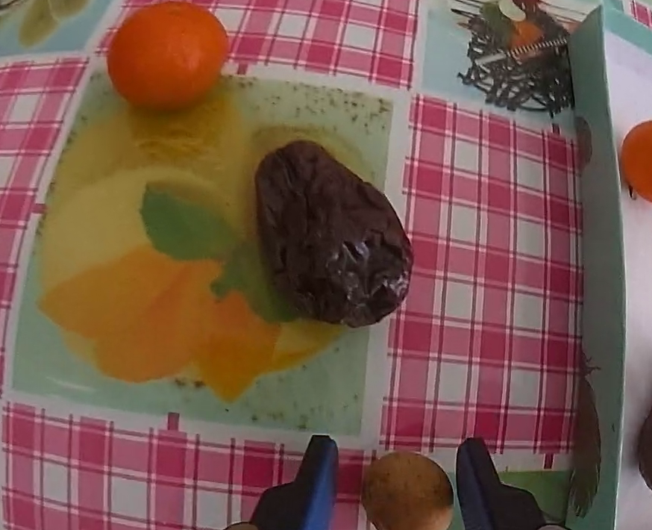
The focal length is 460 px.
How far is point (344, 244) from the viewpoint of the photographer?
0.109 m

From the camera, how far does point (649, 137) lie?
0.140m

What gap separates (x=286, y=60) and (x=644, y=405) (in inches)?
7.42

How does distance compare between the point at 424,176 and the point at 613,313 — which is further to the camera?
the point at 424,176

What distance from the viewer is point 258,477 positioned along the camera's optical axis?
0.121 meters

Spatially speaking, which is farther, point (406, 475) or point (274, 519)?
point (406, 475)

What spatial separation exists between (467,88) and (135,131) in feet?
0.401

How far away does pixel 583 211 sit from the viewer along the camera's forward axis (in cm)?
15.3

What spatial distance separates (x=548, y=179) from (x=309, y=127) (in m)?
0.091

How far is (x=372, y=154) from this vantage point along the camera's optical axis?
0.496ft

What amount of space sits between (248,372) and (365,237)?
5.3cm

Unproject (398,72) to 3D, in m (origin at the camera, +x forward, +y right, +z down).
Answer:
(0.161, 0.025, -0.073)

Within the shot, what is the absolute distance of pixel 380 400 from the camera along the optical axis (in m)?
0.132

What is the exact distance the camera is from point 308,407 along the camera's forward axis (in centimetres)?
12.8

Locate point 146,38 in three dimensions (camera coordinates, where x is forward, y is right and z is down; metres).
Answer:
(0.119, -0.056, -0.069)

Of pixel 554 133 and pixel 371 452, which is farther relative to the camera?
pixel 554 133

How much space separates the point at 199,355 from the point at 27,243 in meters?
0.072

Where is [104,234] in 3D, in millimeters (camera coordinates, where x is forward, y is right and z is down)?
(134, -71, -12)

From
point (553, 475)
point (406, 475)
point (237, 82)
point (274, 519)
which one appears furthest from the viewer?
point (237, 82)

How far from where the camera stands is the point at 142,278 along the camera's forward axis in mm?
132

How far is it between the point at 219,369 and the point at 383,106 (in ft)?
0.341

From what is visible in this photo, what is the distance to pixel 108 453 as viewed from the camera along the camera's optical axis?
4.64 inches

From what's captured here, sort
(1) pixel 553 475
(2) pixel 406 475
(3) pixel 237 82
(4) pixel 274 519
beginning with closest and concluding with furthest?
(4) pixel 274 519
(2) pixel 406 475
(1) pixel 553 475
(3) pixel 237 82
